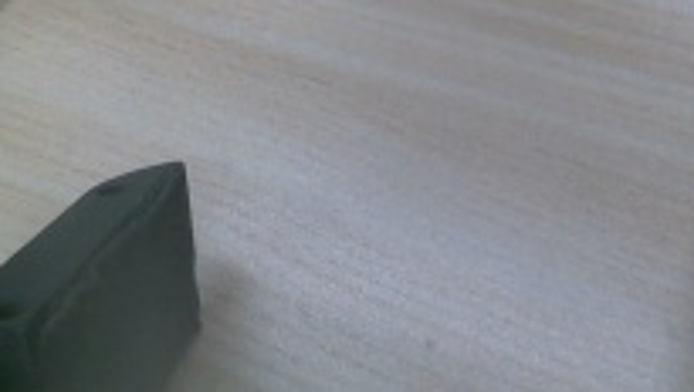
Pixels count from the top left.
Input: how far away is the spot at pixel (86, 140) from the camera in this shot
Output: It's 5.1 in away.
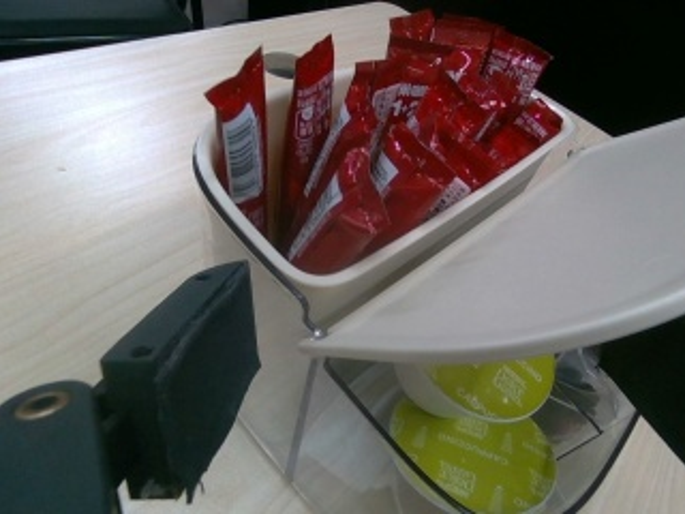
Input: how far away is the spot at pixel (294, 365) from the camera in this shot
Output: It's 5.4 in away.
